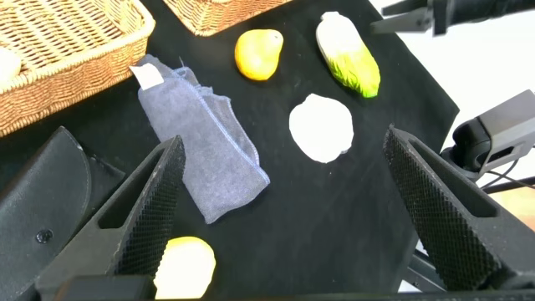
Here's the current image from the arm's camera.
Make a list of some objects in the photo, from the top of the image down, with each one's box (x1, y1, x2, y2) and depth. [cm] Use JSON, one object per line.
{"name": "wicker basket", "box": [0, 0, 155, 136], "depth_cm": 30.0}
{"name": "yellow lemon", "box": [235, 29, 283, 80], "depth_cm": 38.5}
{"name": "green napa cabbage", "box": [328, 45, 380, 98], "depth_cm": 46.9}
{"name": "gray cloth", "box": [138, 55, 270, 223], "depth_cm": 30.7}
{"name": "white round object", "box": [289, 94, 354, 163], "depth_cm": 41.4}
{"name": "black leather case", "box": [0, 127, 125, 300], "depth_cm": 22.7}
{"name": "yellow lemon", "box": [154, 237, 216, 299], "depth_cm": 23.5}

